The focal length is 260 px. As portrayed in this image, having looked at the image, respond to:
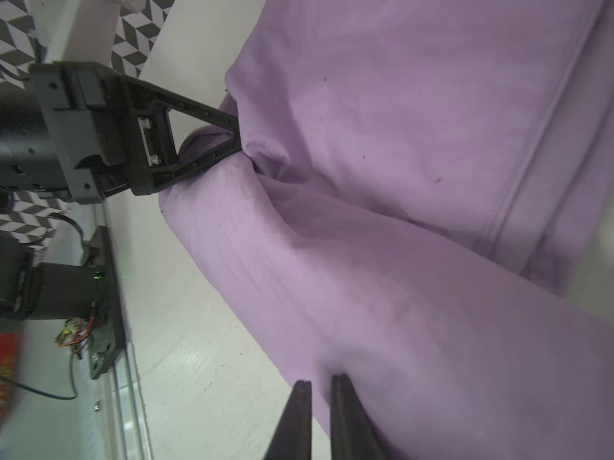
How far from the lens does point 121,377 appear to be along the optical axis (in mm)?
291

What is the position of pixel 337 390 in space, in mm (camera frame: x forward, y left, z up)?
(81, -10, -48)

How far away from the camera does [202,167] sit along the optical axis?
17.3cm

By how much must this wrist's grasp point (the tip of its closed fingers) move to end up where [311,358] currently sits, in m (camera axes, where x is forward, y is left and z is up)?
(0.010, -0.002, 0.004)

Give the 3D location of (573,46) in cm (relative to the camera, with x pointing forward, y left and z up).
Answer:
(9.8, -9.4, 6.1)

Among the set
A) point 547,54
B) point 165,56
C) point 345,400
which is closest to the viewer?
point 345,400

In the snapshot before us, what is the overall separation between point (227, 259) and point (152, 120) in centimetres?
10.2

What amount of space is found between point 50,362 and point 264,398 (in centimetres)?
48.4

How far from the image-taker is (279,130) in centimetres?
16.1

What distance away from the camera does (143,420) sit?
0.833 ft

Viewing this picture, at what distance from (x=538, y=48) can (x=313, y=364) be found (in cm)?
14.2

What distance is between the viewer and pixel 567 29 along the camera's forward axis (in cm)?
10.0

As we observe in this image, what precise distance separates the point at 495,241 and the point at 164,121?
0.643 feet

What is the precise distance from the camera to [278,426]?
67 millimetres

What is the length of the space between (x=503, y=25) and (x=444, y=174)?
0.06 m

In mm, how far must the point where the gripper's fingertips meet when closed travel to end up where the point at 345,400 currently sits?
21

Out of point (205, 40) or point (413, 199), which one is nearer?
point (413, 199)

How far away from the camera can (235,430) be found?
18.9 centimetres

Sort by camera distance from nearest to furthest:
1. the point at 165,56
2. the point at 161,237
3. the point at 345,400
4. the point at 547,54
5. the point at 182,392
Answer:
the point at 345,400
the point at 547,54
the point at 182,392
the point at 161,237
the point at 165,56

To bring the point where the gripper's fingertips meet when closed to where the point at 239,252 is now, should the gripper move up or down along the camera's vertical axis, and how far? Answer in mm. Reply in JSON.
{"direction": "up", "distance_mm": 42}

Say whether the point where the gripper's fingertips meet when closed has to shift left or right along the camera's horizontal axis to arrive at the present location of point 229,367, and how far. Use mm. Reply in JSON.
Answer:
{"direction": "left", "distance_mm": 63}

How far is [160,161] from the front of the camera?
0.17 m

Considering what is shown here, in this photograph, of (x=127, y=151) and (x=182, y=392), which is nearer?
(x=127, y=151)

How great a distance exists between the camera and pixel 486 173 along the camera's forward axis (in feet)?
0.34

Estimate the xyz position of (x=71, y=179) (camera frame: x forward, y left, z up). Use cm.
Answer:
(13.2, 12.7, 2.5)

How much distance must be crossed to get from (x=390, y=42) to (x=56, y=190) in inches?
8.50

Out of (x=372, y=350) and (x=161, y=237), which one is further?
(x=161, y=237)
